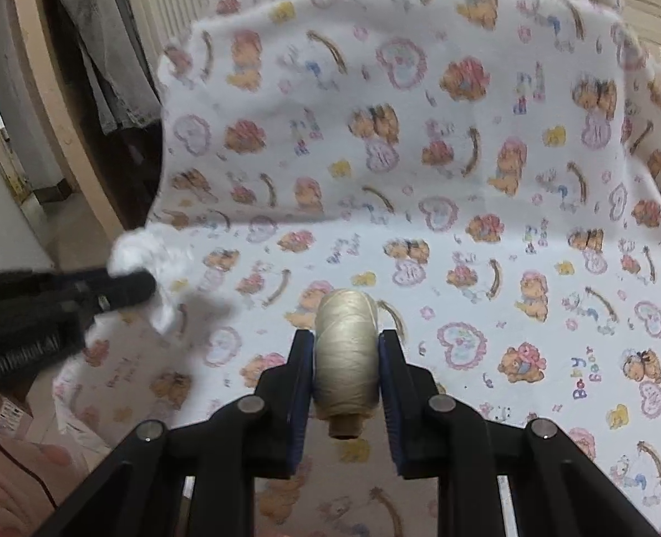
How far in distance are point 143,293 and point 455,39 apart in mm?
237

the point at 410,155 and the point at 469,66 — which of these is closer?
the point at 469,66

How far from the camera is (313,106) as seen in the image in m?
0.22

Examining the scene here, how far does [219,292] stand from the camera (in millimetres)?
277

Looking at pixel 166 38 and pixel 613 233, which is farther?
pixel 166 38

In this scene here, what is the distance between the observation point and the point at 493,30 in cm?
15.5

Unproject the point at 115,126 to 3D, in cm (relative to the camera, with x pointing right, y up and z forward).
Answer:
(-49.0, 31.0, 60.5)

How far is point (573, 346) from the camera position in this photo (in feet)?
0.60

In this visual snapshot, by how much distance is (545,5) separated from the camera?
0.13m

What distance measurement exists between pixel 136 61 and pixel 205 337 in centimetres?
54.3

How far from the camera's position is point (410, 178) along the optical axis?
0.25m

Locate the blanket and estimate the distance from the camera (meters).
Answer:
(459, 155), 0.224 meters

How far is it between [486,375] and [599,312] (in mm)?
110

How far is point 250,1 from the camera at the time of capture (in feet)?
1.11

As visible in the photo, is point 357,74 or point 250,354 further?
point 250,354

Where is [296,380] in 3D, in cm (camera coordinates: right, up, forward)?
(-1.0, -3.1, 9.1)

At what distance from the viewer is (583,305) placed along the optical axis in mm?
202

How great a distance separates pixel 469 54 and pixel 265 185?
0.623 feet
